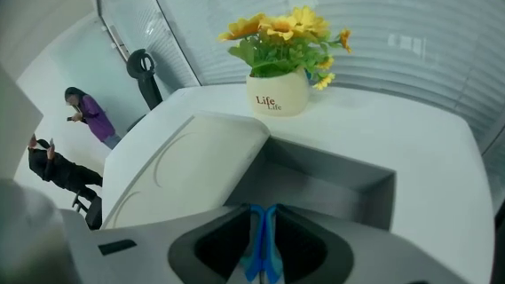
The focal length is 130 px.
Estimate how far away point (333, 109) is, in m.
0.225
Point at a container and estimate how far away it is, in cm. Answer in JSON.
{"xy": [332, 182], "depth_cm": 13.8}
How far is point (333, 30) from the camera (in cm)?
20.7
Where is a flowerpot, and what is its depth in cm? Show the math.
Location: (279, 98)
Endpoints: (276, 76), (282, 116)
Size in pixels = √((282 - 276)² + (116 - 76)²) = 40 px
Real size ≈ 7.0 cm
Distance = focal length × real size / size in pixels = 130 × 7.0 / 40 = 22.8 cm
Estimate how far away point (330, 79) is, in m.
0.164
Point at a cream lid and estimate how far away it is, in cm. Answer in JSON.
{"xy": [199, 155], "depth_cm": 13.3}
